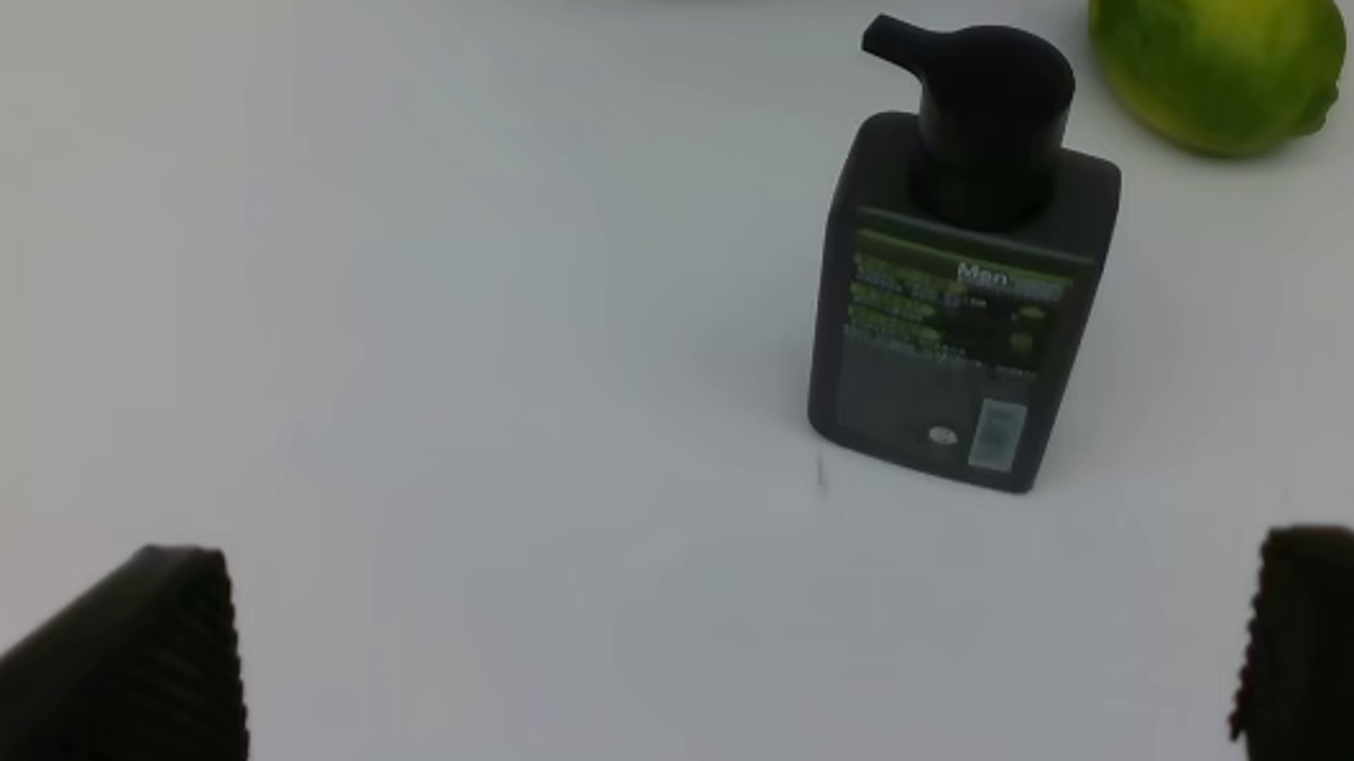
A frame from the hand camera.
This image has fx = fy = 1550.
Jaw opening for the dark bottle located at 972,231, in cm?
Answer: about 6 cm
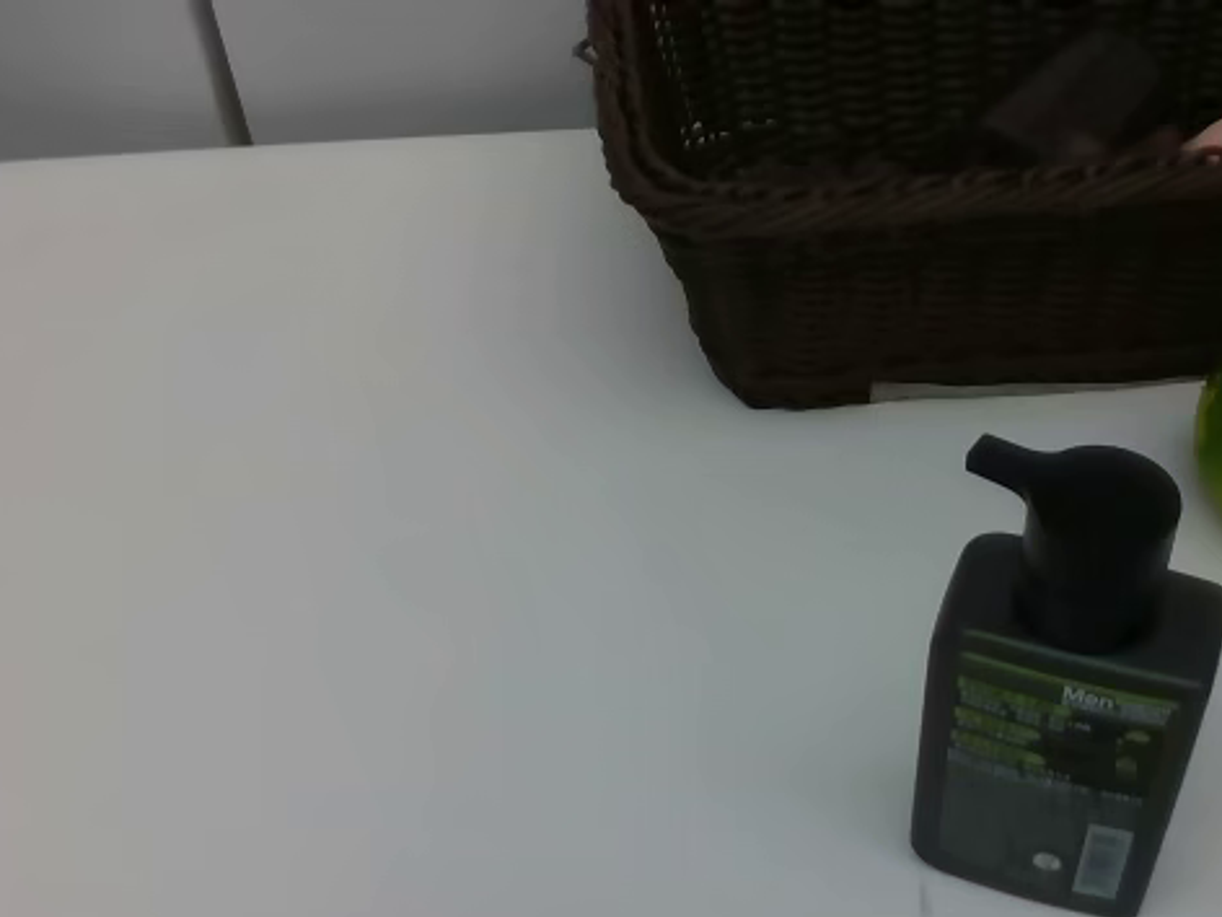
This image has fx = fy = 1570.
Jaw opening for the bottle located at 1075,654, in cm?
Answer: about 6 cm
